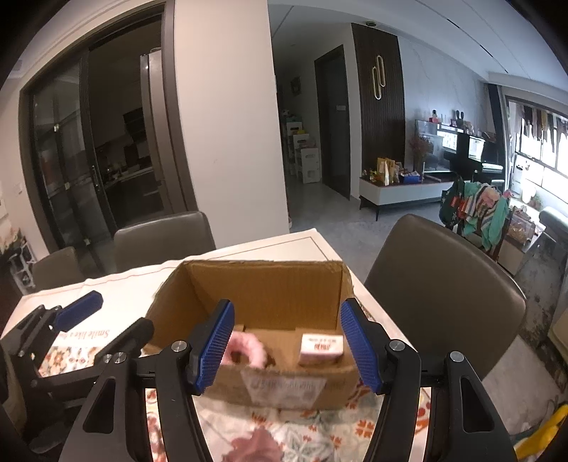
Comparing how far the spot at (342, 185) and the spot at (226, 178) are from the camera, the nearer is the spot at (226, 178).
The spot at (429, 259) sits 35 centimeters from the camera.
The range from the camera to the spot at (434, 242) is 35 centimeters.
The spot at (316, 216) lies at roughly 244 centimeters from the camera.
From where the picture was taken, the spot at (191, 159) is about 115 centimeters away.
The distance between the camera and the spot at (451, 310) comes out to 29 centimeters.
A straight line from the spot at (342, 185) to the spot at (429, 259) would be 274 centimeters long.
